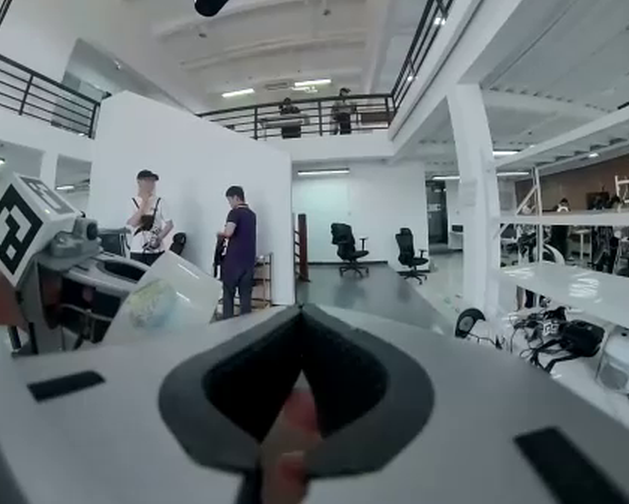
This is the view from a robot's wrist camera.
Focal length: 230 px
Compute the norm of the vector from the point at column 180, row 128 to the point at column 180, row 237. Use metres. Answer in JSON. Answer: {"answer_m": 1.72}
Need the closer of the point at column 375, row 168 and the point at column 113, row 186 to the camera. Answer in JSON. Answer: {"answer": "point at column 113, row 186"}
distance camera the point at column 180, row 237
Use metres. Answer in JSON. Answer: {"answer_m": 2.92}
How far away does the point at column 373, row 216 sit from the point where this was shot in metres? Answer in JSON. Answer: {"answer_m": 5.45}
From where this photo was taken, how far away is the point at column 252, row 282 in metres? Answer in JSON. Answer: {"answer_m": 2.64}
